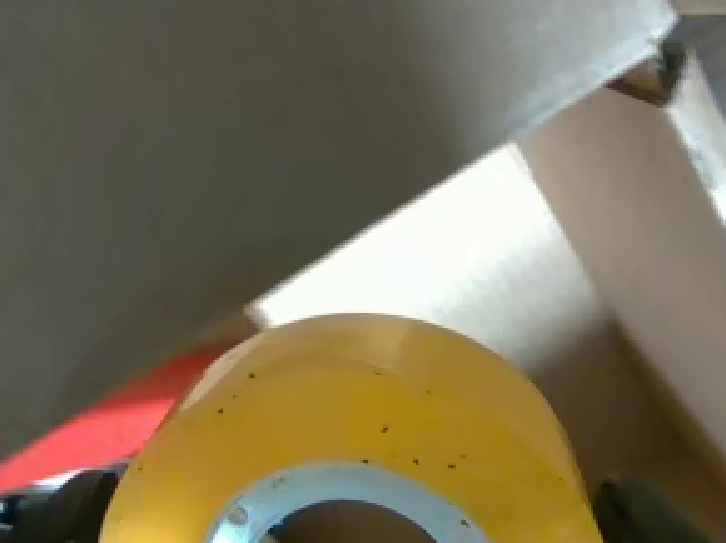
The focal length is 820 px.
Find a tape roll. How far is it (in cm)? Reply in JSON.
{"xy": [356, 409], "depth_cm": 7.6}
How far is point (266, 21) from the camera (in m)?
0.07
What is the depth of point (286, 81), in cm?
7.5
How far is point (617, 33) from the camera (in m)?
0.08
